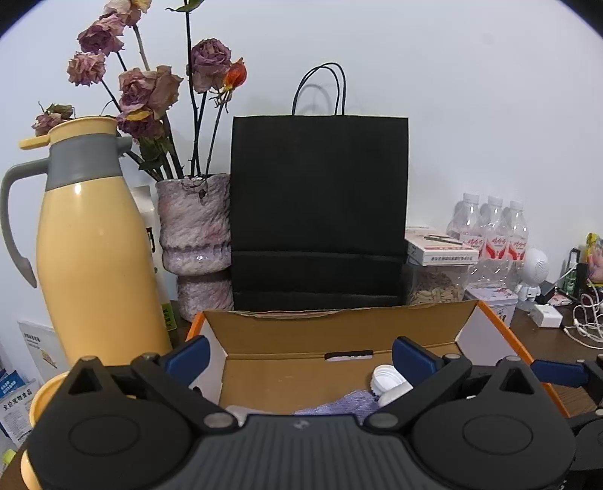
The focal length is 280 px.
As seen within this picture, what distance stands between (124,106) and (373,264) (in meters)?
0.400

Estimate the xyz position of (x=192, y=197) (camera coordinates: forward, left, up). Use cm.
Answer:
(36.5, 15.6, 10.6)

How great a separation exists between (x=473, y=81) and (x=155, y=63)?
2.083 ft

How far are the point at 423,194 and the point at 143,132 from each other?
467mm

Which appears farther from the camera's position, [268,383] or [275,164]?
[275,164]

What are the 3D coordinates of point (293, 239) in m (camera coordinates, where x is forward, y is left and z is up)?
(0.398, 0.012, 0.046)

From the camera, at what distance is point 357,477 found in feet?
0.136

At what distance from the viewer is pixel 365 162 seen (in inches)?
13.90

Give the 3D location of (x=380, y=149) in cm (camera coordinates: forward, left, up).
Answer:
(34.3, -10.6, 16.6)

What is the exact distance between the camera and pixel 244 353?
0.310 metres

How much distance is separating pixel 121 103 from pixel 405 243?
0.425 metres

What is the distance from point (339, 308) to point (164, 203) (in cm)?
30.6

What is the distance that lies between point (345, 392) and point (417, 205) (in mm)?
365

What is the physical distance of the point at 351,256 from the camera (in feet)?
1.304

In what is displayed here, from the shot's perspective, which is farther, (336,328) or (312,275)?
(312,275)

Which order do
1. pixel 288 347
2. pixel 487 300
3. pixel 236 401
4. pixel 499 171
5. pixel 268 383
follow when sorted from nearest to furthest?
pixel 236 401 < pixel 268 383 < pixel 288 347 < pixel 487 300 < pixel 499 171

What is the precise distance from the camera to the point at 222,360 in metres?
0.296

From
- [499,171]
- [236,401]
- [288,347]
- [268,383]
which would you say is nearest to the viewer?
[236,401]

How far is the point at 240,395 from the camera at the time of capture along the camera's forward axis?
0.866ft

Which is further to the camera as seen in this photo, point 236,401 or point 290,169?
point 290,169

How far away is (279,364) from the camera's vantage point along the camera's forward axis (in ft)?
1.001

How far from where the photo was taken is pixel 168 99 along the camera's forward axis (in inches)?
10.57

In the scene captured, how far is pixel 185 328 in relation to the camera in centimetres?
43.0
